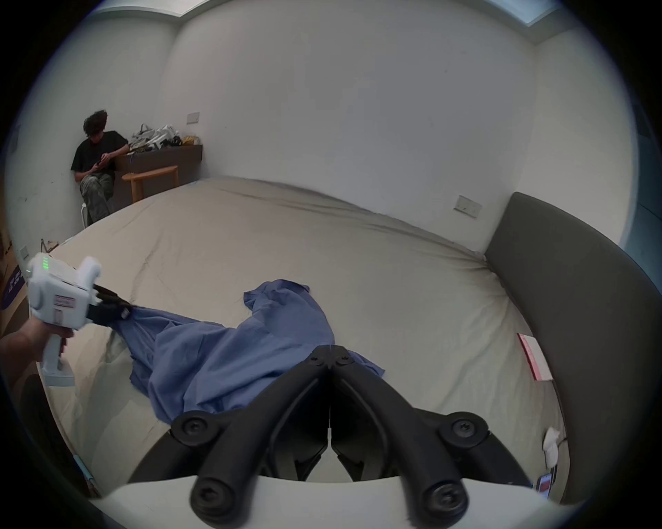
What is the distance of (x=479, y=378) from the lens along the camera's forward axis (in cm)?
31.9

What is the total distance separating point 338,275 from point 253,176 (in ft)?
3.653

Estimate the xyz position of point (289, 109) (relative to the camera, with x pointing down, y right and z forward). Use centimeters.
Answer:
(-96.5, -26.0, 94.7)

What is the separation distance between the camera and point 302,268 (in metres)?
0.529

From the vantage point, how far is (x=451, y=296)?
1.881 feet

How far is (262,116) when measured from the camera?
0.996 metres

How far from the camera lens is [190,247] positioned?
49.0 centimetres

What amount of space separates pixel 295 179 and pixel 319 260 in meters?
0.826

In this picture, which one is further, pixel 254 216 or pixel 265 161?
pixel 265 161

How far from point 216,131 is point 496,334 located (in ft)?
6.533

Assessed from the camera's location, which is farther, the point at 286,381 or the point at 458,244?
the point at 458,244

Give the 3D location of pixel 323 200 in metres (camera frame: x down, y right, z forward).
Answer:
(-0.365, -0.044, 1.074)

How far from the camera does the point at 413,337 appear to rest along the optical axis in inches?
15.88

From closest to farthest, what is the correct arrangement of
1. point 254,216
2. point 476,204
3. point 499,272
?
point 254,216
point 499,272
point 476,204

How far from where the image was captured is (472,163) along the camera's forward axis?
32.89 inches

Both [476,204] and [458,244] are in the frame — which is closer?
[476,204]

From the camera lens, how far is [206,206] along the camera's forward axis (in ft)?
2.444

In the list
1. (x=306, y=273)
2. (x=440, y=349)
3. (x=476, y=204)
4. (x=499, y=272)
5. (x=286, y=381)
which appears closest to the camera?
(x=286, y=381)

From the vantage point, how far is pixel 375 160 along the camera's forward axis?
1.000m

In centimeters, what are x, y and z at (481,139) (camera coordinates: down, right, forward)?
(-72.3, 86.6, 74.3)

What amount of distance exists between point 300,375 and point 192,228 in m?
0.717

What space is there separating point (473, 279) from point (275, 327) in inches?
32.72

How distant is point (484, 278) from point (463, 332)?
0.526 meters
